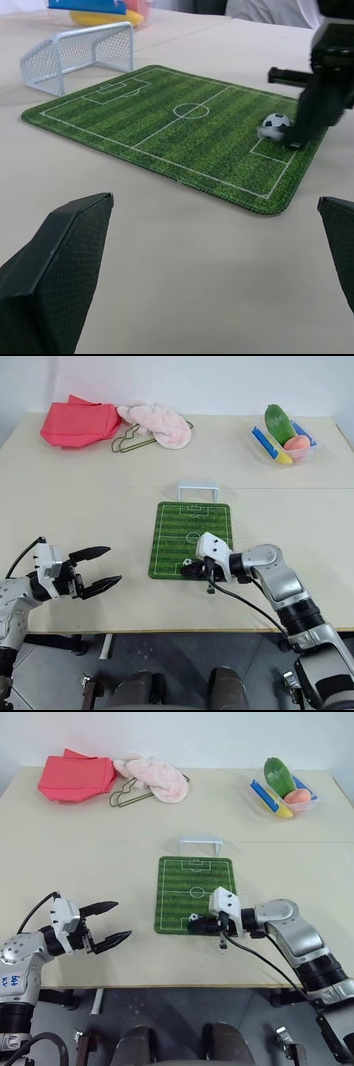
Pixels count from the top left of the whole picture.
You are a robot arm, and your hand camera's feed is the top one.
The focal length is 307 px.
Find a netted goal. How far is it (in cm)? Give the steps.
Location: (79, 53)
Edges: (22, 77), (132, 38)
Apparent size = sqrt((132 - 22)^2 + (77 - 38)^2) = 117 px
True size: about 12.7 cm
Depth = focal length * true size / apparent size = 307 * 12.7 / 117 = 33.3 cm
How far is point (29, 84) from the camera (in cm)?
31.8
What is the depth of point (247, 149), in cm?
23.5
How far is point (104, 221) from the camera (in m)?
0.094
